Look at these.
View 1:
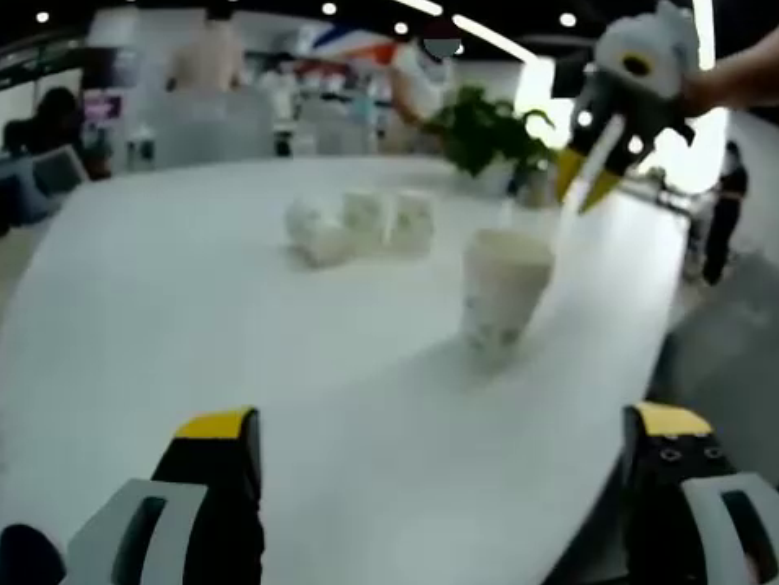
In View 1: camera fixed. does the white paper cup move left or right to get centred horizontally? left
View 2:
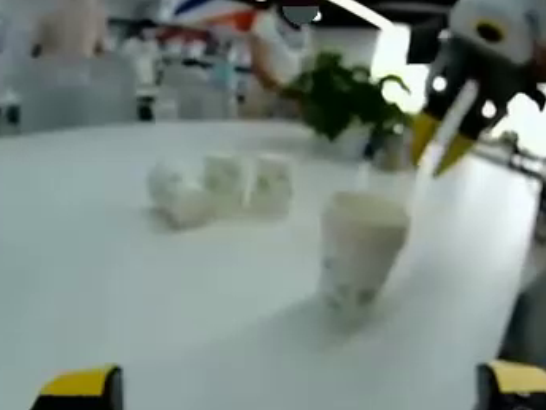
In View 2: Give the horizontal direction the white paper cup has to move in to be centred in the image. left
